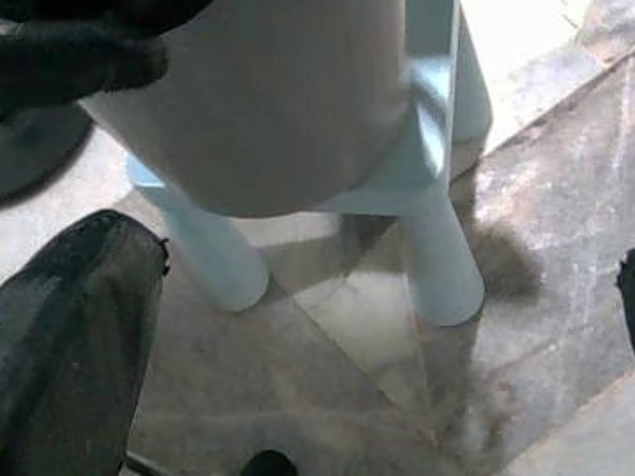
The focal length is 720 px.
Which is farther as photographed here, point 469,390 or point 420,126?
point 469,390

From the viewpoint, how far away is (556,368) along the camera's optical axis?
29.88 inches

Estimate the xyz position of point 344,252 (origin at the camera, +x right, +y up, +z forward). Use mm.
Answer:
(32, -18, 872)

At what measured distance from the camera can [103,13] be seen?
0.893 ft

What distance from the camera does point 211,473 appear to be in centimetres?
80.2

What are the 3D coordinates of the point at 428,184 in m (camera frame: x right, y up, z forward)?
(0.092, 0.043, 0.592)

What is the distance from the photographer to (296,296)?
863 millimetres

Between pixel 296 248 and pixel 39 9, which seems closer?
pixel 39 9

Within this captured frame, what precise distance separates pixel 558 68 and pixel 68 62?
2.625 ft

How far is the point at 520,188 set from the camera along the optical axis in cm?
85.1

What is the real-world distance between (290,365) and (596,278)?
0.357 meters

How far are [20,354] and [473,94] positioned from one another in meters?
0.800

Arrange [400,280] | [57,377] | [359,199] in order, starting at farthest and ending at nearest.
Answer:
[400,280] → [359,199] → [57,377]

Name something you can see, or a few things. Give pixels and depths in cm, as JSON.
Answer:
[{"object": "chair legs", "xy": [430, 241], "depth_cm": 66.8}]

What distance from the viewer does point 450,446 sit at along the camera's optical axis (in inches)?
29.66

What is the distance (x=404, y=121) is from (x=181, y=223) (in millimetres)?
249

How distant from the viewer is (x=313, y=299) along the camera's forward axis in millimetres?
857

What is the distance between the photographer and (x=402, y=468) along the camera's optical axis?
0.756 m
